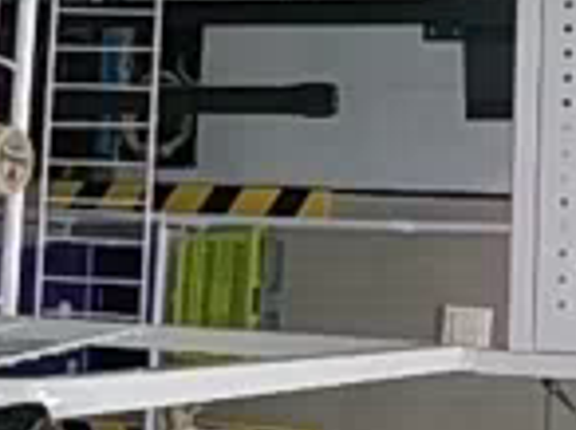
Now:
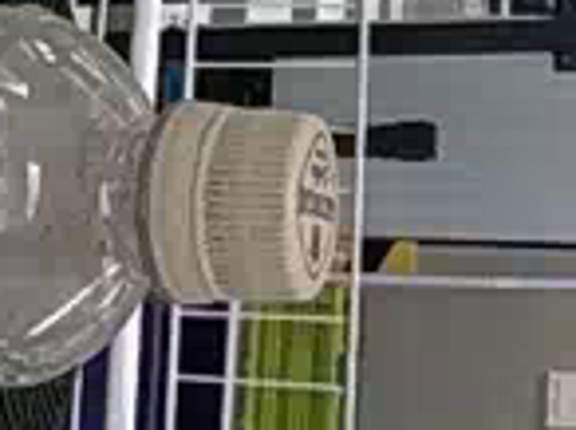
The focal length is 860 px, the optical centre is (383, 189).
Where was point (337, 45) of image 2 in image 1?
[254, 15]
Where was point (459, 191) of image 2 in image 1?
[362, 145]
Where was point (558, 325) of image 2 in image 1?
[455, 264]
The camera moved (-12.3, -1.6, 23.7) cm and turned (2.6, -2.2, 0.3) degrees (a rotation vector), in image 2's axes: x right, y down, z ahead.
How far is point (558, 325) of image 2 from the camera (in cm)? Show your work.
Match in image 1: (455, 264)
Lens distortion: small
Corrected for the turn = (455, 264) rotated by (-2.6, 2.2, -0.3) degrees = (489, 303)
Shift in x = 489 - 558 = -69 px
Pixels from centre = 489 - 383 = 106 px
Depth = (focal length × move right - pixels from centre × move ahead) / shift = (860 × (-12.3) - 106 × 23.7) / (-69) = (-10578 - 2512.2) / (-69) = -13090.2 / (-69) = 189.7 cm
